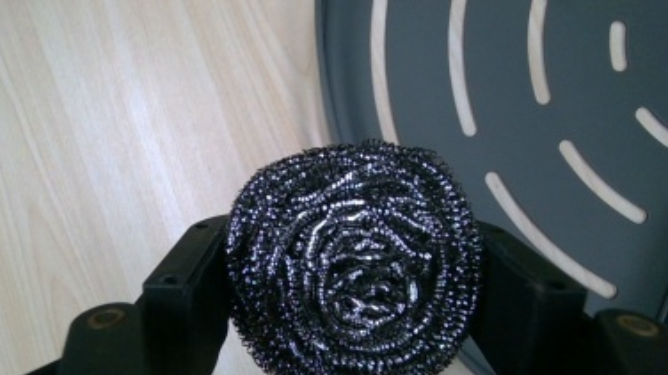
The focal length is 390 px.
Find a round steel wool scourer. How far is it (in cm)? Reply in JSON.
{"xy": [354, 247], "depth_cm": 6.5}
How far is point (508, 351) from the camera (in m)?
0.071
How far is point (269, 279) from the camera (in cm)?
6.8
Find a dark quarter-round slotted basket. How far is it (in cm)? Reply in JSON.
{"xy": [528, 86], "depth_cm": 19.7}
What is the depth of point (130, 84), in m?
0.210
